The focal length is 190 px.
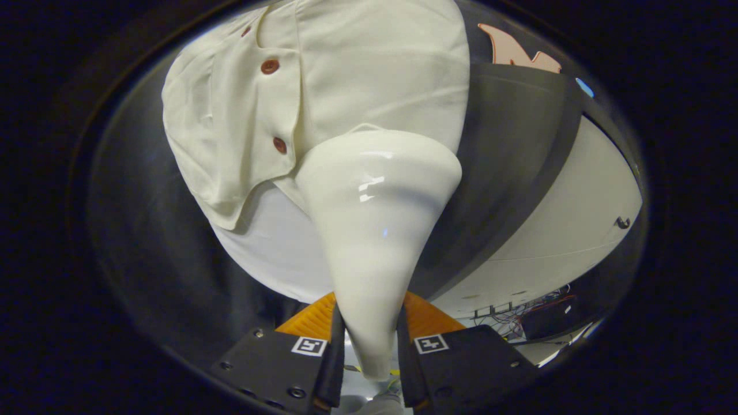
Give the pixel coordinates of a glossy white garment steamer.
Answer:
[375, 231]

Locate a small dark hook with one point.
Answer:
(621,223)

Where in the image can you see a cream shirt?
(346, 87)

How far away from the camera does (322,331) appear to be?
7.7cm
